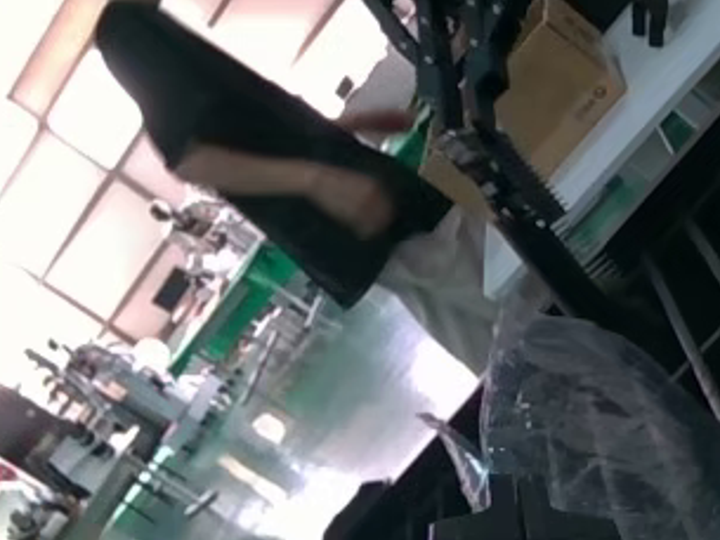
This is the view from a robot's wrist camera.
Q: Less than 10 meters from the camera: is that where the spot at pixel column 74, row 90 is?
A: yes
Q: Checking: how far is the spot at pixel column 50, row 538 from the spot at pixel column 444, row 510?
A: 5.64 meters
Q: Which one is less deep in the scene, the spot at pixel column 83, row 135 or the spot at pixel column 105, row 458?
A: the spot at pixel column 105, row 458
